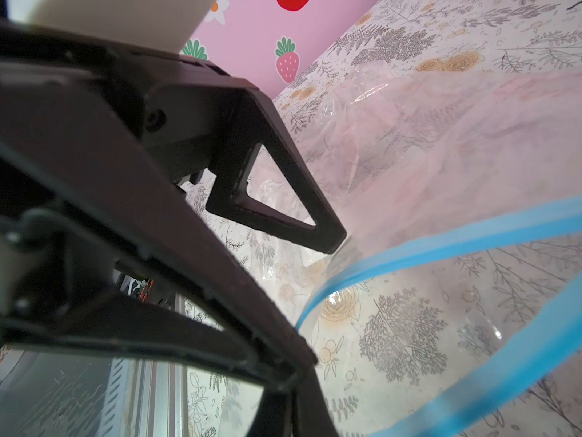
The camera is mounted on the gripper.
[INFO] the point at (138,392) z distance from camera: 0.295 metres
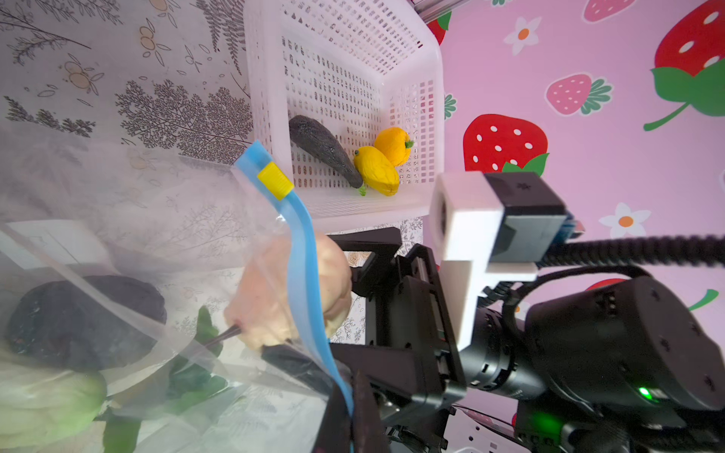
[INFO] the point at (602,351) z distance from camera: 0.124 metres
